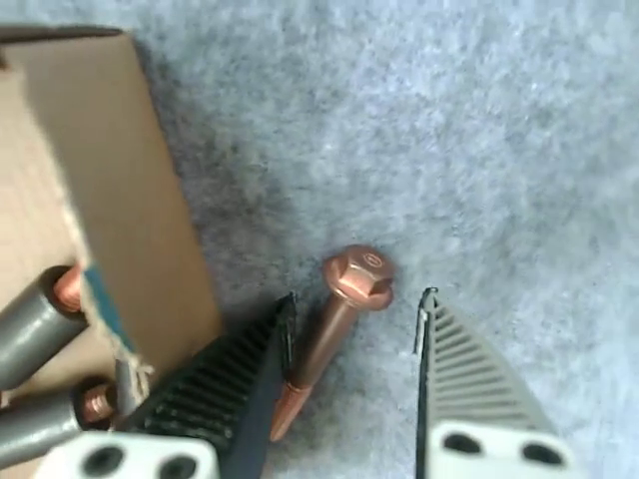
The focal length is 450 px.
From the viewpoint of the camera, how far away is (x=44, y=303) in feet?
0.341

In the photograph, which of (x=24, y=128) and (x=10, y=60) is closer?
(x=10, y=60)

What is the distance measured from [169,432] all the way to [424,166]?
3.21 inches

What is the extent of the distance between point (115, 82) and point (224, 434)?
0.230ft

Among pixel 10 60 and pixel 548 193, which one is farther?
pixel 548 193

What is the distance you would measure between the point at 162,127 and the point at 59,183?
41 millimetres

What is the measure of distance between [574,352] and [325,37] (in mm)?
119

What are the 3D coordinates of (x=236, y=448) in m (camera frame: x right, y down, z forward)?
(-0.015, 0.037, 0.080)

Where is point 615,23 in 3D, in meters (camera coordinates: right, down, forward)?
(0.066, -0.048, 0.100)

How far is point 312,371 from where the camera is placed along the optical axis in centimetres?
12.9

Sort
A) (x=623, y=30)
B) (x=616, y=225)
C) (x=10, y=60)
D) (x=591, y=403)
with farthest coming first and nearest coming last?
(x=591, y=403), (x=616, y=225), (x=623, y=30), (x=10, y=60)

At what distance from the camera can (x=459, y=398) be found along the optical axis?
0.087 metres

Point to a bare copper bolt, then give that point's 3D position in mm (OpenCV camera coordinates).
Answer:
[337, 320], at (5, 22, 123)

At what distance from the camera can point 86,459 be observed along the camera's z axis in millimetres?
72

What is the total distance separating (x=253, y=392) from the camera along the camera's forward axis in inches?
3.67

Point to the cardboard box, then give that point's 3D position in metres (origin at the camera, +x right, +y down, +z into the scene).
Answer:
(120, 190), at (-0.038, -0.009, 0.086)

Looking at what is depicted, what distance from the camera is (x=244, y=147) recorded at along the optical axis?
109 millimetres

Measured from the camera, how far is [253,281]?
125mm

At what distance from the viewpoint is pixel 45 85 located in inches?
2.71
